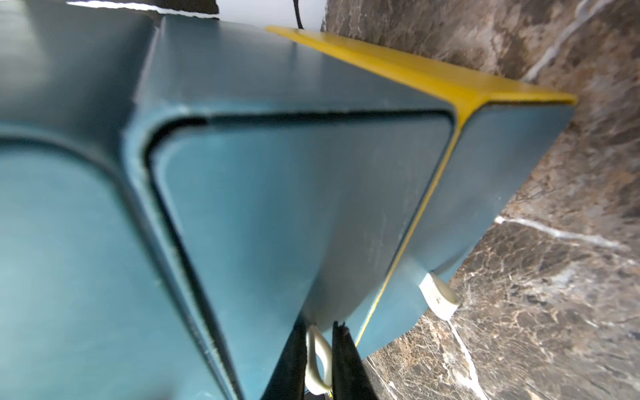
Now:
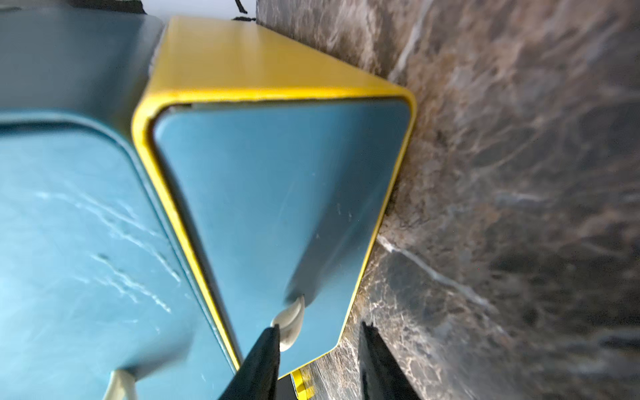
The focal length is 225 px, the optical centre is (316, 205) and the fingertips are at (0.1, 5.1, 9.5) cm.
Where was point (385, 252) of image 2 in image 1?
[494, 225]
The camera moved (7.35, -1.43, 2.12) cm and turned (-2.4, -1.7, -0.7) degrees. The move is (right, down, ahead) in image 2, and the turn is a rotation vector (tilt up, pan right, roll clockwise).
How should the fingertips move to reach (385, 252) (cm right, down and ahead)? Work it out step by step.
In image 1: (494, 225)
Lens distortion: small
Corrected for the turn = (494, 225) rotated by (2.4, 1.7, 0.7) degrees = (504, 218)
Disparity in x = 504 - 385 = 119 px
Pixels from centre = 504 - 316 = 188 px
Depth = (focal length * move right - pixels from centre * move ahead) / disparity = (225 * 7.35 - 188 * 2.12) / 119 = (1653.75 - 398.56) / 119 = 1255.19 / 119 = 10.5 cm
Right of the camera = (x - centre x) * depth / focal length = (385 - 316) * 10.5 / 225 = 3.2 cm
Down from the camera = (y - centre y) * depth / focal length = (252 - 205) * 10.5 / 225 = 2.2 cm
From the fingertips = (right, down, depth) - fingertips = (3.2, 2.2, 10.5) - (0.1, 5.1, 9.5) = (3.1, -2.9, 1.0) cm
Between the fingers? no
